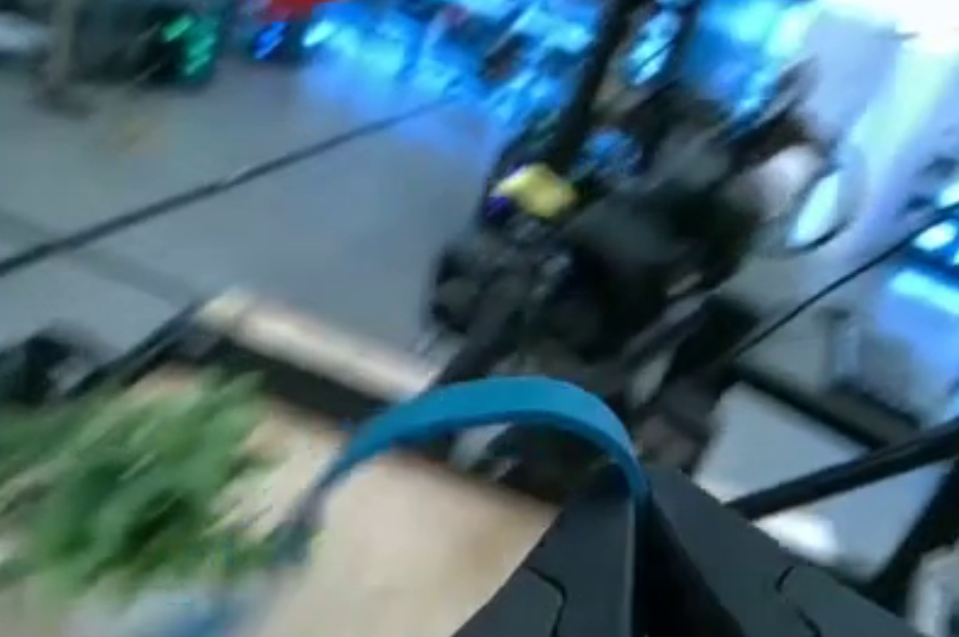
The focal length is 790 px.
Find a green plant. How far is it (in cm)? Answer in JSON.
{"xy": [103, 497], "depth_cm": 37.2}
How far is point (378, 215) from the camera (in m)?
4.069
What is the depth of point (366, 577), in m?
0.572
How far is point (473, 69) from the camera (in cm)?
493.5
